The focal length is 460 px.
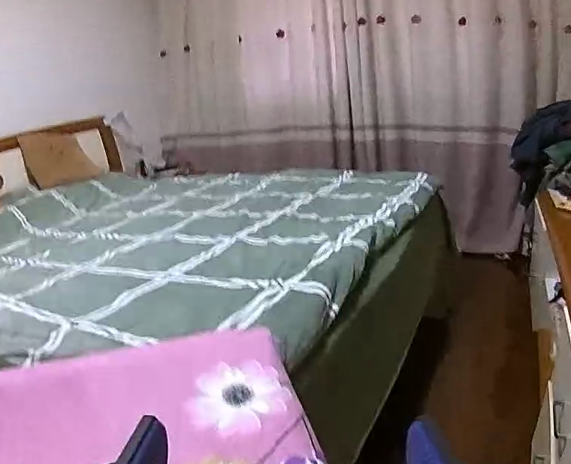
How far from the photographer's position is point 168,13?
321.4cm

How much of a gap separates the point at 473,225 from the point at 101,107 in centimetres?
252.6

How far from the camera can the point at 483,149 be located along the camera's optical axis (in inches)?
99.13

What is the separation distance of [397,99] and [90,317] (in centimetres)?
235.4

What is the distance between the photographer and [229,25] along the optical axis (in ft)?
10.024

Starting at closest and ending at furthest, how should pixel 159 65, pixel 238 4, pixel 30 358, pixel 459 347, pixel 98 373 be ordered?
1. pixel 98 373
2. pixel 30 358
3. pixel 459 347
4. pixel 238 4
5. pixel 159 65

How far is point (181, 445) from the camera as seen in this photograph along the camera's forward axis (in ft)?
0.886

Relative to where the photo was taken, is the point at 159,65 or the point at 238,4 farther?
the point at 159,65

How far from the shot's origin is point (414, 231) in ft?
4.819

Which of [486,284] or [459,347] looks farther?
[486,284]

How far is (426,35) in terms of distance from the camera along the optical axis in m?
2.542

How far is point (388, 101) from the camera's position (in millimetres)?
2750

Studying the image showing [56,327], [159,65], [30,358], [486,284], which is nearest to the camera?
[30,358]

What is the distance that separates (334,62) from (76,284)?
2278mm

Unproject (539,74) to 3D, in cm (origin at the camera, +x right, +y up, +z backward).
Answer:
(149.3, 100.2, -236.6)

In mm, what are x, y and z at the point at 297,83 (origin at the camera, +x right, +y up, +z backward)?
(76, 998, -2977)

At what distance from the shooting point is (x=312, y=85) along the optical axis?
294.0 cm

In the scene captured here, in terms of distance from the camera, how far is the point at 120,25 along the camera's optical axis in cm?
298.2

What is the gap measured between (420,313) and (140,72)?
2.740m

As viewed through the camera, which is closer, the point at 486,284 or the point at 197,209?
the point at 197,209

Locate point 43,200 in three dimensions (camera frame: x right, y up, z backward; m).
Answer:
(-1.204, 0.198, -2.100)

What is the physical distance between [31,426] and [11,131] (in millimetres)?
2587

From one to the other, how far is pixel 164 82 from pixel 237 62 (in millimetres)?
640
